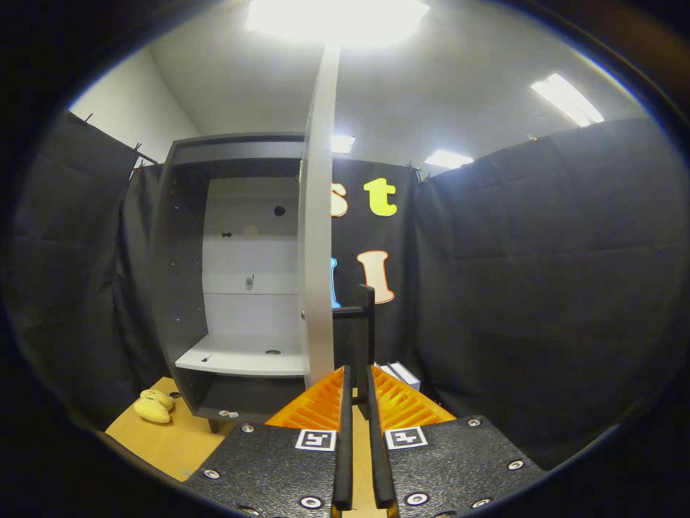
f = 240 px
<question>how far away is the pale shelf at (237, 357) from the camera in this shot
(Unit: cm) Digits only.</question>
<answer>15.0</answer>
<question>Give the depth of the spot at (191, 206) relative to the camera. (Unit: cm) Digits only.</question>
<answer>17.4</answer>
<question>Find the depth of the spot at (274, 242). (Unit: cm) Digits only.</question>
<answer>22.5</answer>
<question>the depth at the spot at (186, 211) (cm)? Digits only.</question>
<answer>16.6</answer>
<question>Which object has the greater depth, the spot at (227, 321) or the spot at (169, 354)?</question>
<answer>spot at (227, 321)</answer>
